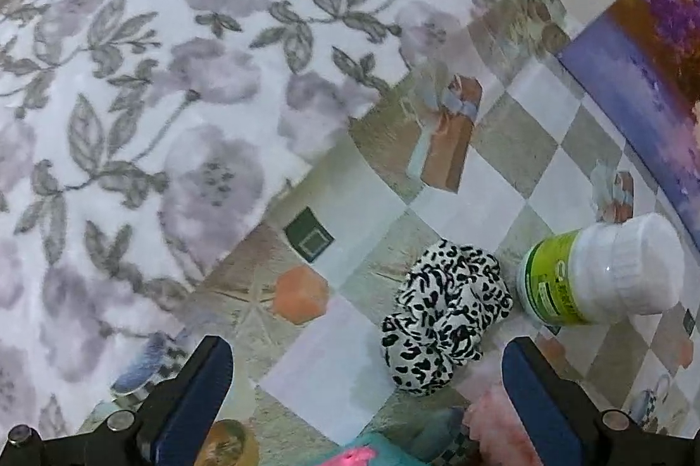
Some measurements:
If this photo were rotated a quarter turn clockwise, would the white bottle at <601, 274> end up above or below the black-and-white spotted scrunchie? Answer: below
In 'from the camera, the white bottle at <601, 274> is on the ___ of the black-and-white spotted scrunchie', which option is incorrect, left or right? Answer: left
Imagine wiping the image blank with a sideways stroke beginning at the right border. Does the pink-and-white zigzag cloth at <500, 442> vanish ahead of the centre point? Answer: yes
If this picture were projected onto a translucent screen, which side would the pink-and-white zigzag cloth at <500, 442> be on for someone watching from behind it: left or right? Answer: left
